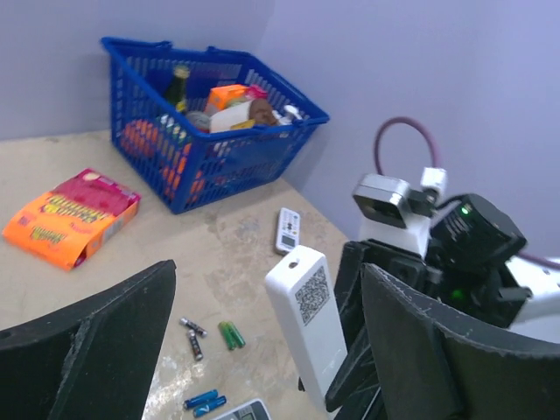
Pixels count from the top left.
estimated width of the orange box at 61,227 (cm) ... 11.3
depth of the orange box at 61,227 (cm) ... 47.4
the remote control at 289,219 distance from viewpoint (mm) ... 752
